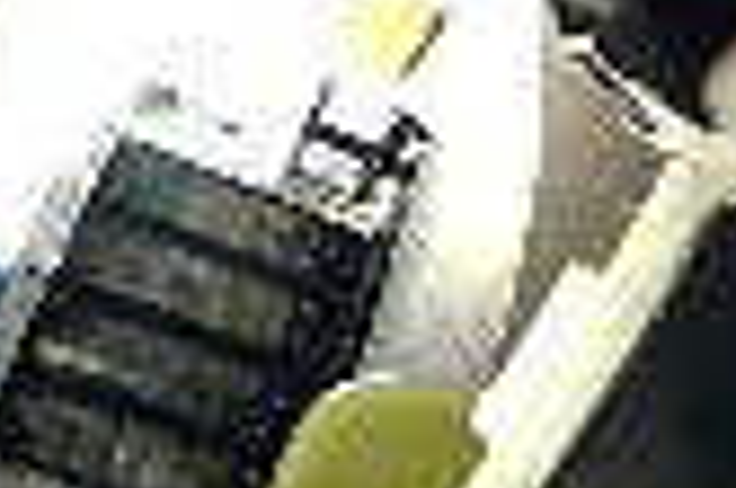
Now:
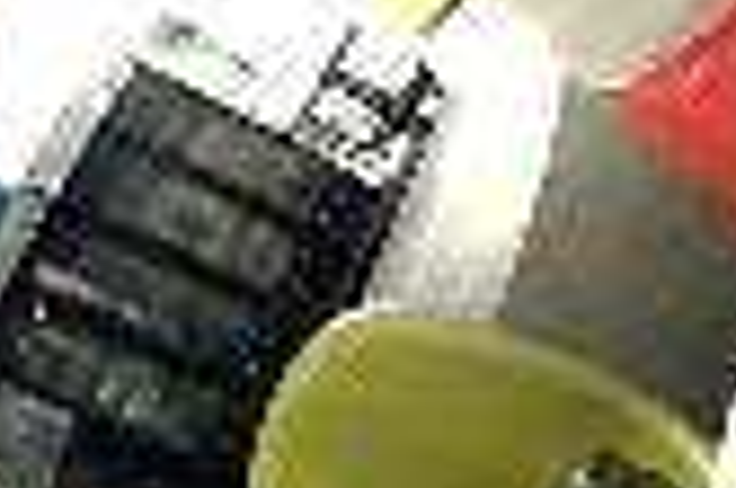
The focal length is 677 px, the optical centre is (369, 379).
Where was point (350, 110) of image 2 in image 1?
[335, 164]
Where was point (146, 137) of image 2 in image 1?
[138, 206]
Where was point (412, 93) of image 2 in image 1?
[394, 139]
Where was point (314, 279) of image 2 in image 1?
[316, 335]
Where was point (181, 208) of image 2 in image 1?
[177, 274]
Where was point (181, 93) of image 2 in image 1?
[167, 160]
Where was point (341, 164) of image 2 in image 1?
[331, 217]
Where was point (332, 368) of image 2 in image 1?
[333, 439]
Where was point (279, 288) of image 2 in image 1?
[279, 348]
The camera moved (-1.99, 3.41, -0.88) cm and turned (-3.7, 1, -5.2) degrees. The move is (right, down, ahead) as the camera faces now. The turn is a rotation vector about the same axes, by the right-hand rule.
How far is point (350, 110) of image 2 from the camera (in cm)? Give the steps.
Match in image 1: (335, 164)
Lens distortion: too large to triangulate
Estimated depth ≈ 379.3 cm
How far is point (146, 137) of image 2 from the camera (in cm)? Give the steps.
Match in image 1: (138, 206)
Lens distortion: too large to triangulate
Estimated depth ≈ 341.3 cm
